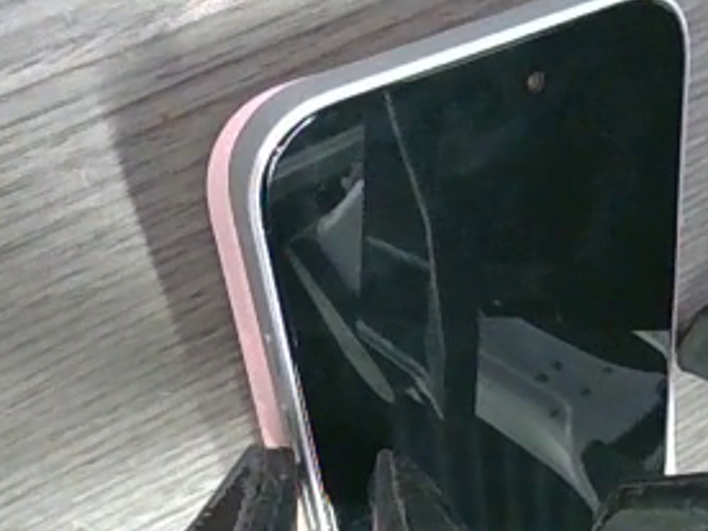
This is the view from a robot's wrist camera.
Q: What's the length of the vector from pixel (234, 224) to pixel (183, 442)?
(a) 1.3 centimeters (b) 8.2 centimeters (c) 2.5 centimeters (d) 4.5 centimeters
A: d
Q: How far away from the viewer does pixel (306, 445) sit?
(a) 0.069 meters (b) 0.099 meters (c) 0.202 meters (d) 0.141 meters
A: d
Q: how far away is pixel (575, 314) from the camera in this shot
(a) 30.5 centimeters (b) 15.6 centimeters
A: b
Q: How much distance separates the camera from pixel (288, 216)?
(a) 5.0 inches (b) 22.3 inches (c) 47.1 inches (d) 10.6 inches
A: a
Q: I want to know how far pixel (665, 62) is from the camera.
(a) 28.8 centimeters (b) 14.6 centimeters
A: b
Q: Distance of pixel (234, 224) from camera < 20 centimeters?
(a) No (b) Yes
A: b
